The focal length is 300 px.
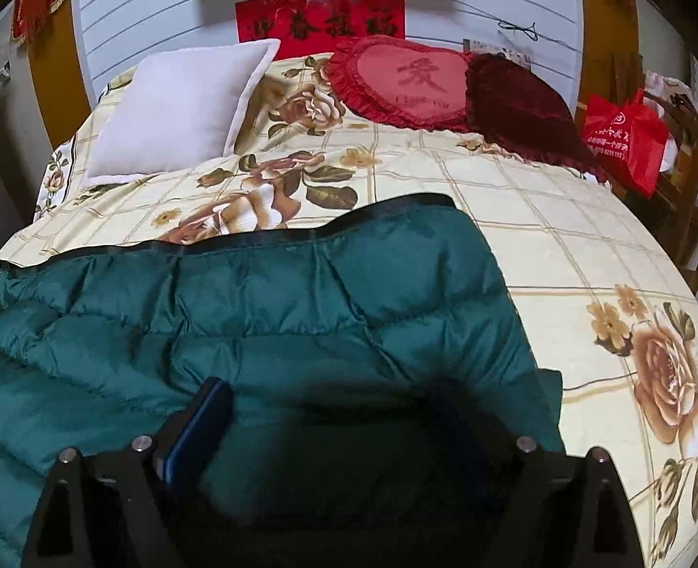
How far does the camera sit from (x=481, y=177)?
1.189 ft

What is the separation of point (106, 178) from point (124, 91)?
31.7 centimetres

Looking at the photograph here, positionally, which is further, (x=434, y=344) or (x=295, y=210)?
(x=295, y=210)

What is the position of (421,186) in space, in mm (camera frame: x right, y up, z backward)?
(88, 118, -334)

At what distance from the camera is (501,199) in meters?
0.322

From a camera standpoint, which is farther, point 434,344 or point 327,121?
point 327,121

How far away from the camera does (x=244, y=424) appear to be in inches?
3.89

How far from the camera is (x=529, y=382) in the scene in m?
0.105

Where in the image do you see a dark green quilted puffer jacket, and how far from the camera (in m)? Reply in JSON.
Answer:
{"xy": [258, 321], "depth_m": 0.121}

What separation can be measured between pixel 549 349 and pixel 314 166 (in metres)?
0.343

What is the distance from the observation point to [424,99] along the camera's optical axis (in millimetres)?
623

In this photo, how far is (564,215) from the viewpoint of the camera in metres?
0.307

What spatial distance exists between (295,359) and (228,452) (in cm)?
4.6

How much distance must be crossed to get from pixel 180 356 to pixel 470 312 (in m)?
0.126

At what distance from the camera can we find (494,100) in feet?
2.001

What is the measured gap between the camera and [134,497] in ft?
0.127

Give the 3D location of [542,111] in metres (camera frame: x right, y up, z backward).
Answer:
(0.587, 0.528, -0.627)

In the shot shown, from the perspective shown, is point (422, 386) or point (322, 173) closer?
point (422, 386)
